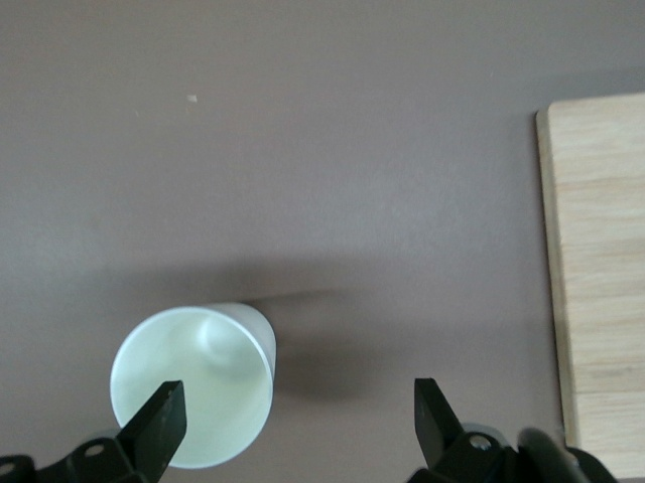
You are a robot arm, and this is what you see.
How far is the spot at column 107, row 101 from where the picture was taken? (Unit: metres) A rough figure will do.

Looking through the camera, the spot at column 107, row 101 is about 0.26 metres away.

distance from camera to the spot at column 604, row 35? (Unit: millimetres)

Seen from the camera, the spot at column 604, row 35 lies at a depth of 255 millimetres.

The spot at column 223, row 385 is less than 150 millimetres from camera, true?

no

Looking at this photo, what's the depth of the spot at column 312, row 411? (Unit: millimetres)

The distance from the camera to the spot at column 312, row 411 is 258 millimetres.

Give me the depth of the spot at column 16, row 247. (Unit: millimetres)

The spot at column 16, row 247 has a depth from the camera of 265 millimetres.

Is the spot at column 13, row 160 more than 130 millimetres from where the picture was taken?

yes

